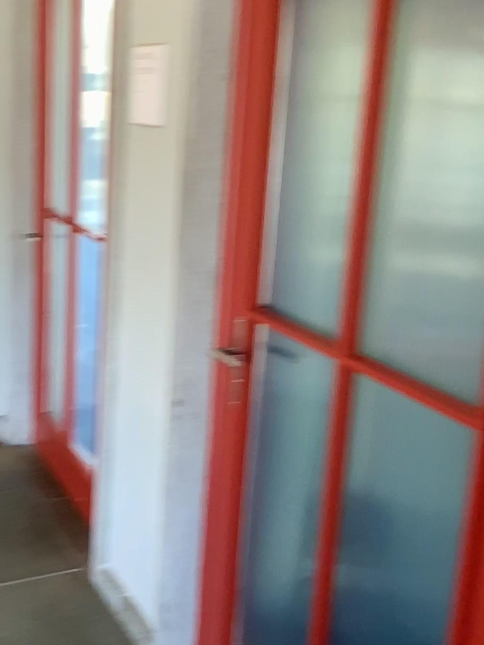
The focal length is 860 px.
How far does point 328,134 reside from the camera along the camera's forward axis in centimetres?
210

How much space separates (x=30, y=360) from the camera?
3721mm

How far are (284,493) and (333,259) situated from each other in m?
0.70

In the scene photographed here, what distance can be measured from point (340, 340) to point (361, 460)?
0.83ft

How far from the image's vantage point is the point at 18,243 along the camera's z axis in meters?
3.87

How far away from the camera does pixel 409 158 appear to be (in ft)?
5.05

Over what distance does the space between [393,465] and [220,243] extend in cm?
73

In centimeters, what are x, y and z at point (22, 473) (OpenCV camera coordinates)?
(-92, 63, 362)

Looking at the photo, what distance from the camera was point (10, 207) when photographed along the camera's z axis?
12.6ft

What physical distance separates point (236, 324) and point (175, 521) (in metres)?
0.62

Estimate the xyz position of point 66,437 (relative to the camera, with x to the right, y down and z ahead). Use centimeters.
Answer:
(-73, 48, 357)

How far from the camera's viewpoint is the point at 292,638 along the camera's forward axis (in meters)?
2.48

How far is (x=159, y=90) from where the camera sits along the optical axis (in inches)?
91.5

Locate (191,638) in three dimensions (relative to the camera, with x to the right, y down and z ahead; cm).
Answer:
(-14, 86, 235)

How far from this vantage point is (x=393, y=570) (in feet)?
5.36

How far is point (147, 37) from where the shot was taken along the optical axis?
2364mm

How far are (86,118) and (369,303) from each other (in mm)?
2152
